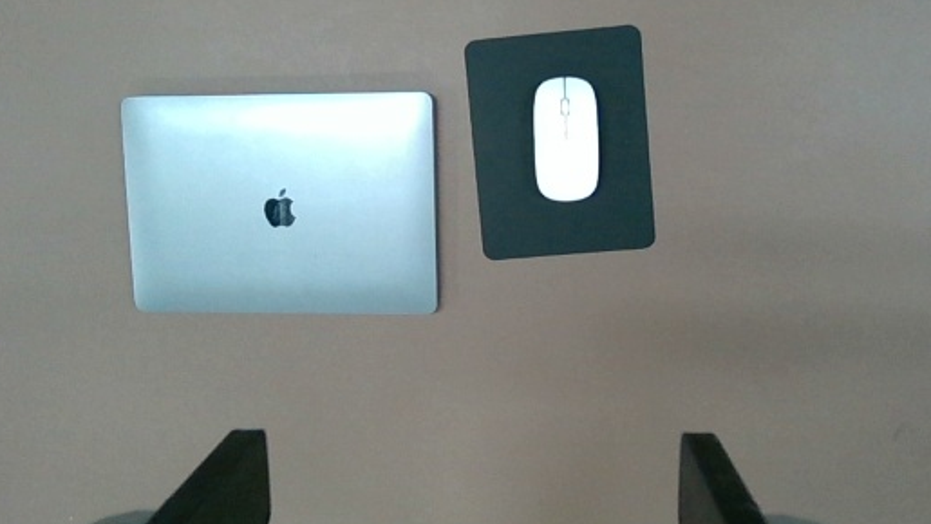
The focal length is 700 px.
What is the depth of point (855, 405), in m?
0.670
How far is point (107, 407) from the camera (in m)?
0.709
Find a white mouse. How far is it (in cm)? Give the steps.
Position in the image: (566, 123)
Opposite edges: (564, 76), (568, 201)
Span in the image = sqrt((568 - 564)**2 + (201 - 76)**2) = 125 px
Physical span ~ 11.5 cm
Depth = focal length * physical span / span in the image = 700 * 11.5 / 125 = 64.4 cm
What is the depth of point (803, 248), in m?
0.658
